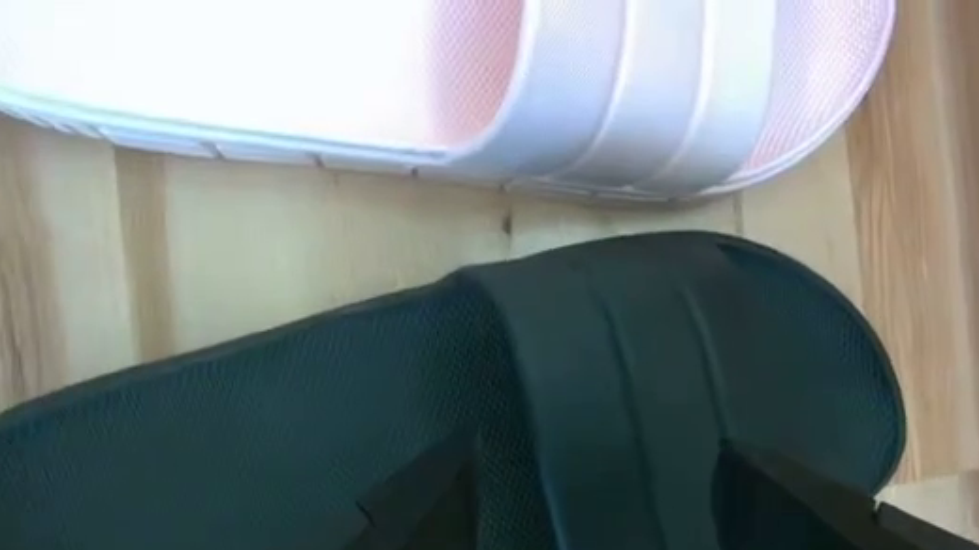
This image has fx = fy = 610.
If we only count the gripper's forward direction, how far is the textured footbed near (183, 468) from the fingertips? roughly 0.8 inches
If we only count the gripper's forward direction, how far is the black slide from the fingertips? roughly 1.0 inches
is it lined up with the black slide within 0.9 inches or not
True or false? true
